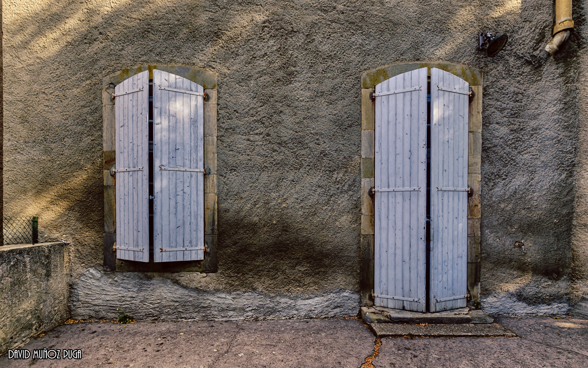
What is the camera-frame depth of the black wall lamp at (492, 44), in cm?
317.8
